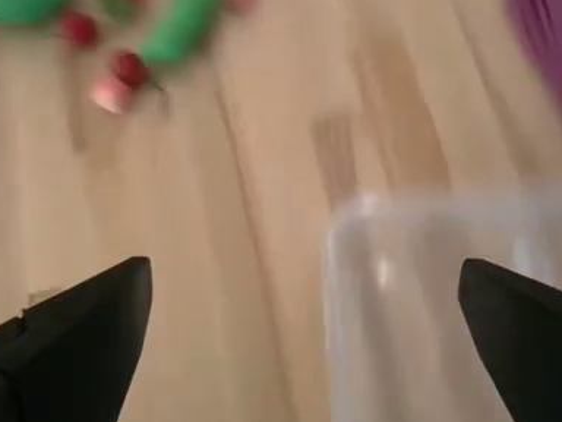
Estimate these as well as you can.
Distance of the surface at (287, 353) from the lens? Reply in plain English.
The surface at (287, 353) has a depth from the camera of 11.9in.
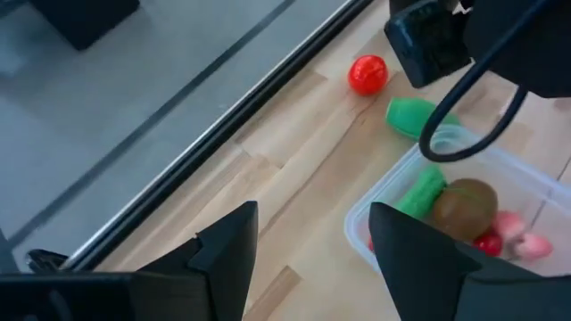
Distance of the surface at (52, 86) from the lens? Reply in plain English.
The surface at (52, 86) has a depth from the camera of 87.1in.
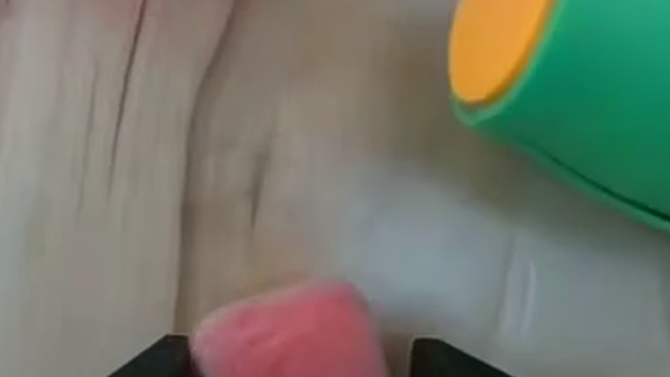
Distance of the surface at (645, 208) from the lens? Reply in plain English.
The surface at (645, 208) has a depth from the camera of 4.0in.
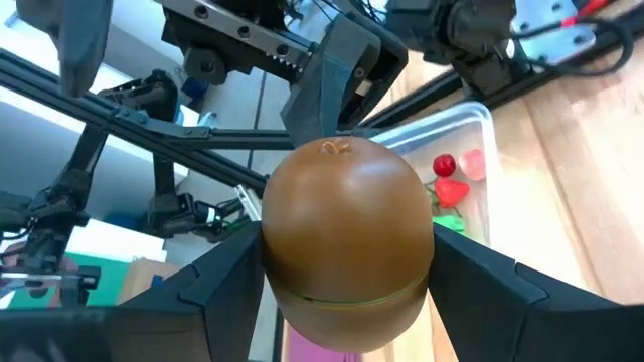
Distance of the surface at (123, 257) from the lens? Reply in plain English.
The surface at (123, 257) has a depth from the camera of 117.7in.
